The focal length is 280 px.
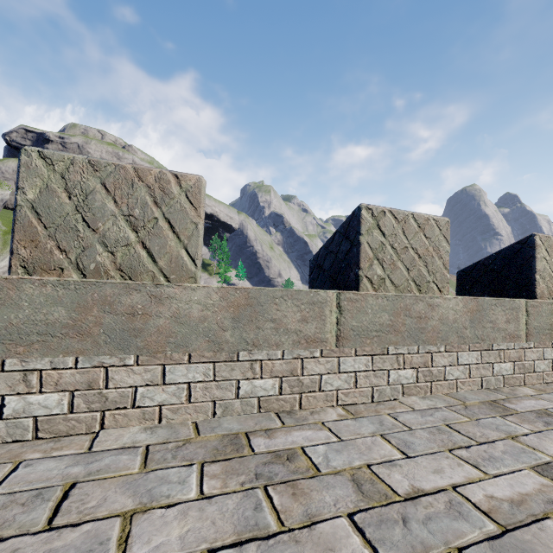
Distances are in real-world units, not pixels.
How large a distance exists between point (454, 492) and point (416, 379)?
1.47 meters

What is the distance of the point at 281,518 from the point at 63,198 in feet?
8.31

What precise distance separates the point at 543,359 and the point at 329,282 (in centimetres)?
291

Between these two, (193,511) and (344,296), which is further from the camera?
(344,296)

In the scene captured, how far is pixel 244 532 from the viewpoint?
1181mm

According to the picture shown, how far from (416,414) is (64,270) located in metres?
3.11

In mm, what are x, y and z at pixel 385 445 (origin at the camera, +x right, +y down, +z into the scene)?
(754, 1165, 1906)

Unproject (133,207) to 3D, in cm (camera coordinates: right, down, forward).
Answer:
(-118, -57, 228)

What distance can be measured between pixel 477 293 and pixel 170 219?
5.00 metres

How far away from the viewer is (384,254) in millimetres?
3102

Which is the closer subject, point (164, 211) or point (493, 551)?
point (493, 551)

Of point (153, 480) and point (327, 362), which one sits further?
point (327, 362)

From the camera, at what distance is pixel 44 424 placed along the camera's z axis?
5.98ft

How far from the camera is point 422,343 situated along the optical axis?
2885mm

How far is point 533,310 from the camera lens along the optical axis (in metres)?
3.49

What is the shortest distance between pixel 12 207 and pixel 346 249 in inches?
3113

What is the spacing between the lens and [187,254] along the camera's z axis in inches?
94.9

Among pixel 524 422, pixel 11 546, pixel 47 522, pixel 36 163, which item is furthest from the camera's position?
pixel 524 422

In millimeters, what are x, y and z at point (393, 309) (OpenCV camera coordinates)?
(1175, 334, 2775)

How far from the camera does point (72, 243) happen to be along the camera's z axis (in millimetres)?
2135

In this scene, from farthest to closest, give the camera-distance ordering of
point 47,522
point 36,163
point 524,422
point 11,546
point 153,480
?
1. point 524,422
2. point 36,163
3. point 153,480
4. point 47,522
5. point 11,546

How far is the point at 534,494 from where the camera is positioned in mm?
1500

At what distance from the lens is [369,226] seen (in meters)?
3.05
